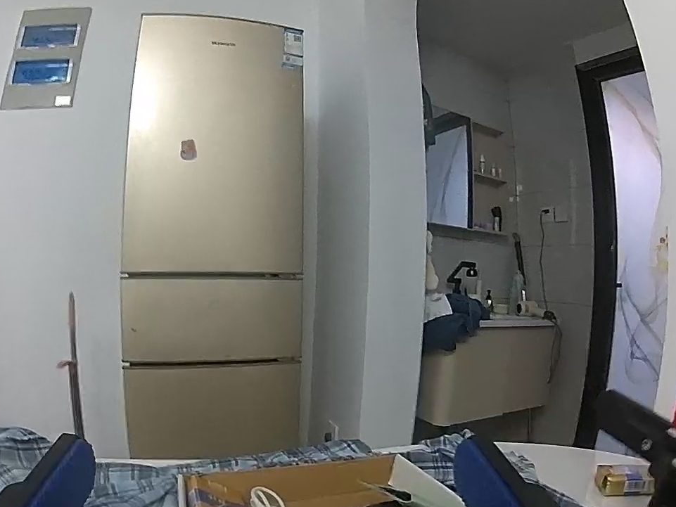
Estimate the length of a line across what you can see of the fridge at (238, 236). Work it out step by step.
Physical size ≈ 51.1 cm
Opposite edges: (122, 236), (302, 236)
Apparent size = 302 − 122 = 180 px
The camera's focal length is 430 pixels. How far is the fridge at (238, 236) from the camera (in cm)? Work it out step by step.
Depth = focal length × physical size ÷ apparent size = 430 × 51.1 ÷ 180 = 122.1 cm
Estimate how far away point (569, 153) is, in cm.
174.7
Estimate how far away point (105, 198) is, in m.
1.542
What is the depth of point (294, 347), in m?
1.278
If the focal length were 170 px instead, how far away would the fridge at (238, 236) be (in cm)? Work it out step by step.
Depth = focal length × physical size ÷ apparent size = 170 × 51.1 ÷ 180 = 48.3 cm
